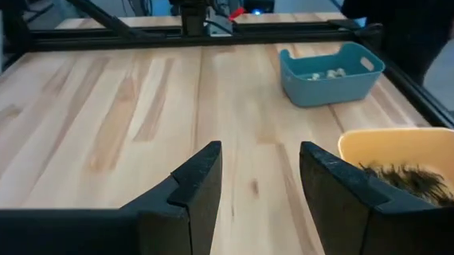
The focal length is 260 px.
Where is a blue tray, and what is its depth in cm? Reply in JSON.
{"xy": [310, 93], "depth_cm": 38.8}
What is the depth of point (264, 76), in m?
0.488
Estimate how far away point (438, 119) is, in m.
0.378
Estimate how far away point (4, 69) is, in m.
0.495
